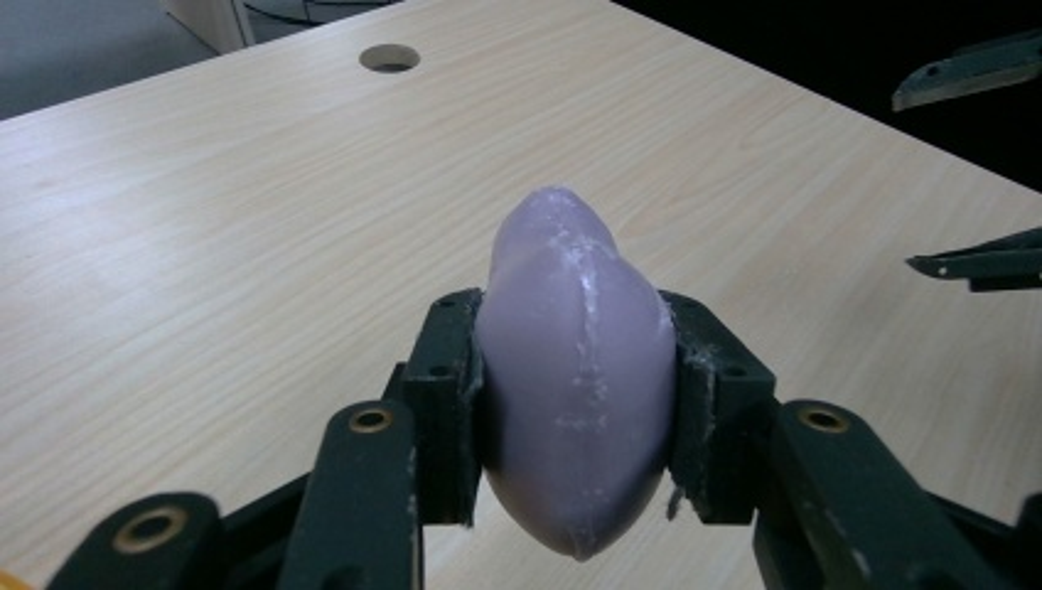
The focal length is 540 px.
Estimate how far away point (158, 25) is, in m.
2.19
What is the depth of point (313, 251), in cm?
30.2
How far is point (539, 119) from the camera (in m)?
0.41
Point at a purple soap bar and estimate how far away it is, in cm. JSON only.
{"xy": [573, 328], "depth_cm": 7.3}
